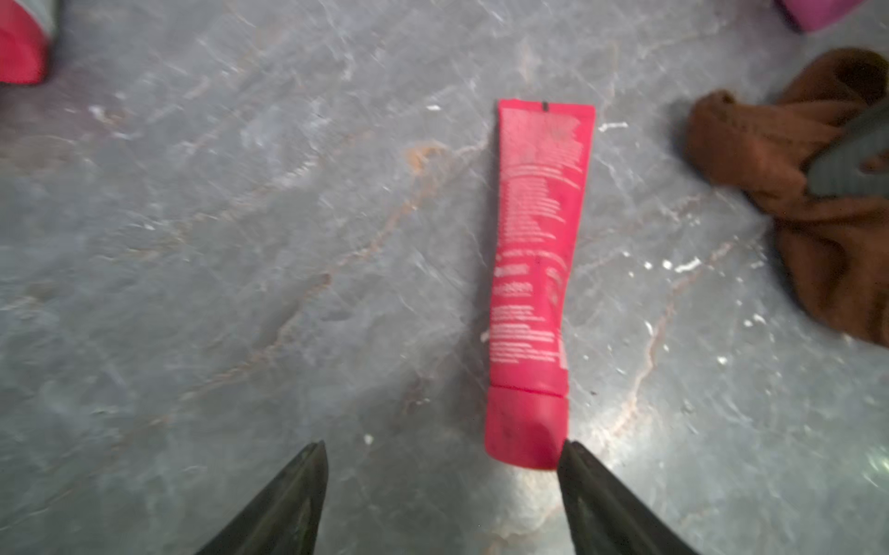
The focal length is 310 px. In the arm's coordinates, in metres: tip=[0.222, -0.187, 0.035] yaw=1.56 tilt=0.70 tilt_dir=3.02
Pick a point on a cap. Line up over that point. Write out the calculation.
Cap: pixel (525, 433)
Going straight down, the gripper lands at: (435, 432)
Gap right in the picture ≈ 0.028 m
Gap up in the picture ≈ 0.005 m
Picture right, in the arm's axes = (cos(yaw), sin(yaw)) = (cos(1.56), sin(1.56)) = (0.011, 1.000)
Picture up, in the arm's axes = (-sin(yaw), cos(yaw)) = (-1.000, 0.011)
Move = gap right × picture right + gap up × picture up = 0.028 × (0.011, 1.000) + 0.005 × (-1.000, 0.011) = (-0.005, 0.028) m
Goal = tip + move = (0.222, -0.187) + (-0.005, 0.028) = (0.217, -0.159) m
Distance to move = √((-0.005)² + 0.028²) = 0.028 m
Lined up before moving (within 0.02 m)? 0.028 ≥ 0.02, so no
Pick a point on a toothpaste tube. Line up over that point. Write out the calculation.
Toothpaste tube: pixel (534, 289)
Going straight down, the gripper lands at: (435, 432)
Gap right in the picture ≈ 0.035 m
Gap up in the picture ≈ 0.050 m
Picture right, in the arm's axes = (cos(yaw), sin(yaw)) = (cos(1.56), sin(1.56)) = (0.011, 1.000)
Picture up, in the arm's axes = (-sin(yaw), cos(yaw)) = (-1.000, 0.011)
Move = gap right × picture right + gap up × picture up = 0.035 × (0.011, 1.000) + 0.050 × (-1.000, 0.011) = (-0.050, 0.036) m
Goal = tip + move = (0.222, -0.187) + (-0.050, 0.036) = (0.172, -0.151) m
Distance to move = √((-0.050)² + 0.036²) = 0.062 m
Lined up before moving (within 0.02 m)? 0.062 ≥ 0.02, so no
